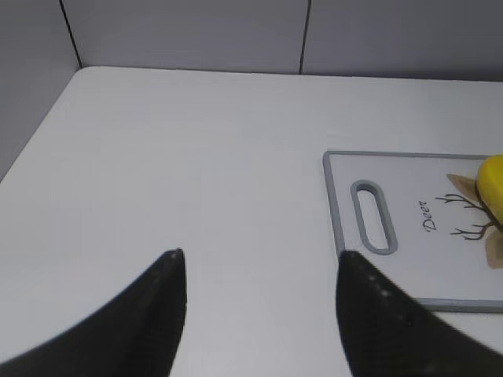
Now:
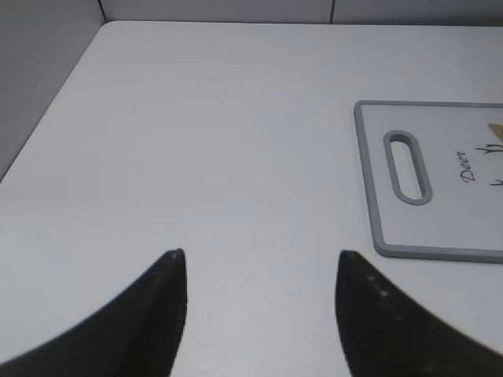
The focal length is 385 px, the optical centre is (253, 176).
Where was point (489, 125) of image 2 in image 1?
[448, 175]
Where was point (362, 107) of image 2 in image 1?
[330, 156]
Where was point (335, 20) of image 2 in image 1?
[304, 70]
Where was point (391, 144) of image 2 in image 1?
[358, 194]
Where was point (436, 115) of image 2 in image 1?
[399, 165]
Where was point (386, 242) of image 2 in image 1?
hidden
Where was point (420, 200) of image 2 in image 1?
[386, 250]
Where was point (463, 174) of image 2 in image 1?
[425, 224]
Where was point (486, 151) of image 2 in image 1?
[445, 201]
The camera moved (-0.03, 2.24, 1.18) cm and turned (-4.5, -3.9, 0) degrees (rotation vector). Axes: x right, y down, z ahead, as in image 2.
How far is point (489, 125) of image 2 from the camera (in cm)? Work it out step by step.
Match in image 1: (448, 175)
Lens distortion: small
With the camera's turn undone = (448, 175) rotated by (4.5, 3.9, 0) degrees = (483, 144)
Disparity in y = 144 - 125 = 19 px
Pixels from centre = 144 - 176 = -32 px
Depth = (focal length × move down - pixels from centre × move ahead) / disparity = (385 × 2.24 - (-32) × 1.18) / 19 = (862.4 - (-37.76)) / 19 = 900.16 / 19 = 47.4 cm
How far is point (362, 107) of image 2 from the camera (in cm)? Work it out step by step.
Match in image 1: (330, 156)
Lens distortion: small
With the camera's turn undone = (330, 156) rotated by (4.5, 3.9, 0) degrees = (358, 125)
Disparity in y = 125 - 107 = 18 px
Pixels from centre = 125 - 176 = -51 px
Depth = (focal length × move down - pixels from centre × move ahead) / disparity = (385 × 2.24 - (-51) × 1.18) / 18 = (862.4 - (-60.18)) / 18 = 922.58 / 18 = 51.3 cm
